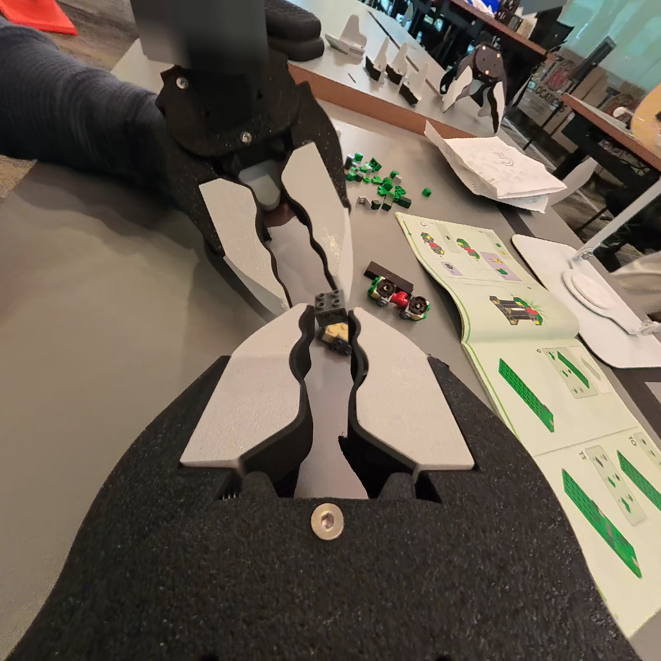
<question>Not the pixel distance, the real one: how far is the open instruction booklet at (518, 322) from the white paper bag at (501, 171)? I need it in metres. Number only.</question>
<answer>0.296</answer>
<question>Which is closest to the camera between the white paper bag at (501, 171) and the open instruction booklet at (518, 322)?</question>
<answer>open instruction booklet</answer>
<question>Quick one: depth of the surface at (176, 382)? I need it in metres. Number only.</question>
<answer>0.163</answer>
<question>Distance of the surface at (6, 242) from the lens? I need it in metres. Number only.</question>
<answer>0.175</answer>
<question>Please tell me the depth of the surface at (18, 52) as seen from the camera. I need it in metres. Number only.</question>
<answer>0.190</answer>
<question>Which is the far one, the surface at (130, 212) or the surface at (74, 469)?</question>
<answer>surface at (130, 212)</answer>
